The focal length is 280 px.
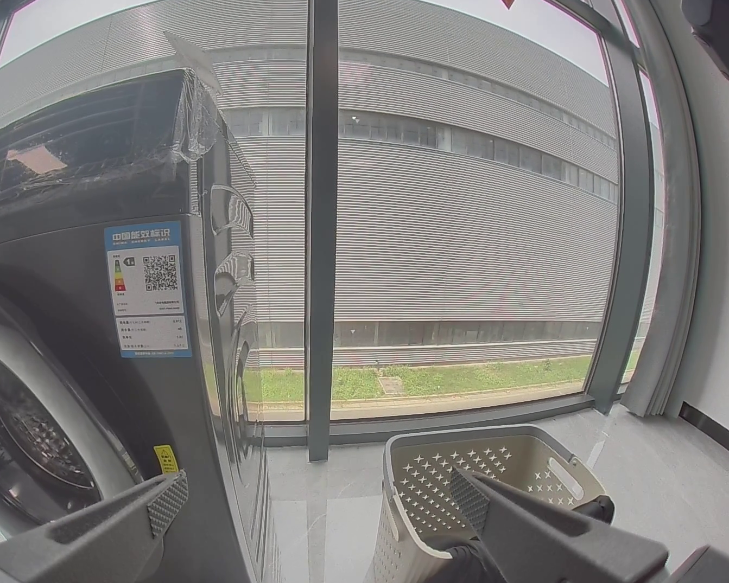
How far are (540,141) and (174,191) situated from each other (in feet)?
4.17

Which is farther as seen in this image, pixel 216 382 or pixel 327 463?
pixel 327 463

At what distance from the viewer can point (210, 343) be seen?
22.1 cm

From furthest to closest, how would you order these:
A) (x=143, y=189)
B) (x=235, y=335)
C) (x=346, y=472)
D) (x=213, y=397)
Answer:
(x=346, y=472) → (x=235, y=335) → (x=213, y=397) → (x=143, y=189)

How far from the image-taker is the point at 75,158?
0.14m

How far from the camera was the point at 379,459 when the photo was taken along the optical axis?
853mm

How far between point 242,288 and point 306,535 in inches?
24.70

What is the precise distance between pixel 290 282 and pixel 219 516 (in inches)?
26.41

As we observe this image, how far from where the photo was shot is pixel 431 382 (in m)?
1.04

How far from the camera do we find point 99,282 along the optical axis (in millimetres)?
163

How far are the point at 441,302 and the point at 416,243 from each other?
0.22 m

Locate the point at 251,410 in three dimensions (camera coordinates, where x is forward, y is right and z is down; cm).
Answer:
(41.4, -18.4, 19.7)

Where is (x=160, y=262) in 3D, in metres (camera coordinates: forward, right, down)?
(0.176, -0.149, -0.026)

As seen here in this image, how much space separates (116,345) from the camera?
0.17m

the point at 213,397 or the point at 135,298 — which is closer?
the point at 135,298

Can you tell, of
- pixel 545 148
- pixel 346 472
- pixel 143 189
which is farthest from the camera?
pixel 545 148

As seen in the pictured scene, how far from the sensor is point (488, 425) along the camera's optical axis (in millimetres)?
1059

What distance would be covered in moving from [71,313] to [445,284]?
3.199 feet

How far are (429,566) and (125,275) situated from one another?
18.17 inches

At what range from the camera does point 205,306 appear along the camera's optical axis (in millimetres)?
212

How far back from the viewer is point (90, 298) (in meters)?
0.16

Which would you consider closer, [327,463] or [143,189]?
[143,189]

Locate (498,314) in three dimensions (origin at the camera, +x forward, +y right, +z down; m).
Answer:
(1.060, 0.517, 0.079)
